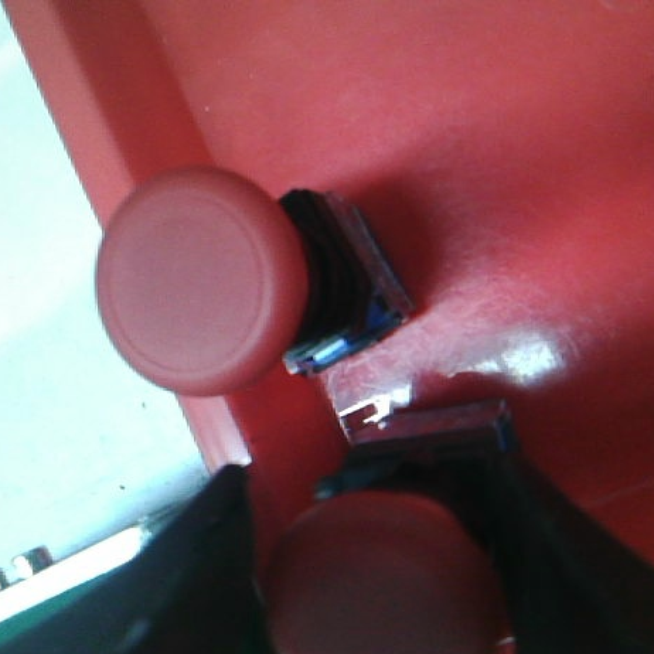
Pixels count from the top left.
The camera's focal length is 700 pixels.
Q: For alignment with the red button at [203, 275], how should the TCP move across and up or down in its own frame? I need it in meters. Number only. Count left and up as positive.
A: (0.030, 0.038)
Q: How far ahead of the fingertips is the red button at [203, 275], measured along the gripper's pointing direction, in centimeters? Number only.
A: 1.2
